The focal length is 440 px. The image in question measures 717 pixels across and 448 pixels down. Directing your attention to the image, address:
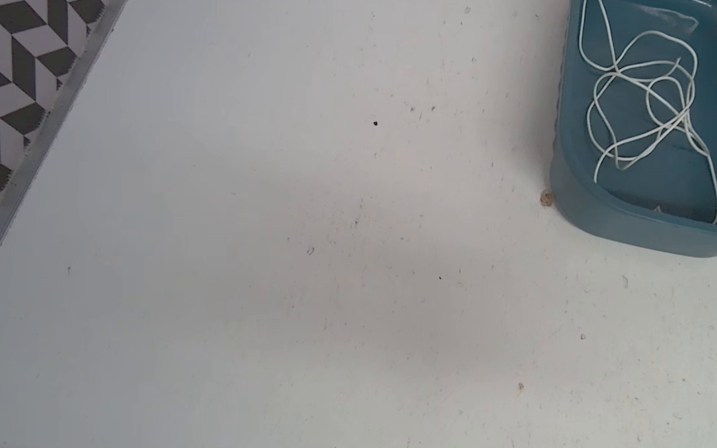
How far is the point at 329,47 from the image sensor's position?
14.18 inches

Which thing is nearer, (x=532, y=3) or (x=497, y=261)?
(x=497, y=261)

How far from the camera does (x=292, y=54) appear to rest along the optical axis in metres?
0.360

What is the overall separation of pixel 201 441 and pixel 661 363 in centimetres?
28.4

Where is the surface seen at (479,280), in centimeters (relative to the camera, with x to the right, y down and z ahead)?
(8.2, 3.6, 28.1)

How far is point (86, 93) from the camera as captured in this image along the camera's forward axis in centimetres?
36.4

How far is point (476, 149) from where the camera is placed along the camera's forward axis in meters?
0.317

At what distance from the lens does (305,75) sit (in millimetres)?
352

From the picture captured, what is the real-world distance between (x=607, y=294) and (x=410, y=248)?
136 mm

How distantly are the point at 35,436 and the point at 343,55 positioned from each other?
0.290m

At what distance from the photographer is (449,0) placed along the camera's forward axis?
37.1 centimetres

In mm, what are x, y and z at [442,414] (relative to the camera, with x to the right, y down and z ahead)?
(51, 108, 254)

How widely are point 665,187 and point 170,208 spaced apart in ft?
1.123

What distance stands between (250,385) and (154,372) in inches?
2.14

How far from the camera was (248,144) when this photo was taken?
1.096 ft

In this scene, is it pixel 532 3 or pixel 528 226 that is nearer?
pixel 528 226

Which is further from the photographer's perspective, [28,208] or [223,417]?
[28,208]

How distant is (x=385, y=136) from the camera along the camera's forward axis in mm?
328

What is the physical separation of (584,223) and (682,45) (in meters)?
0.187

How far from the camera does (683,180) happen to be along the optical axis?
285mm

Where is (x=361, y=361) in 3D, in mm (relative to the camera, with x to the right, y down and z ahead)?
(4, 80, 271)
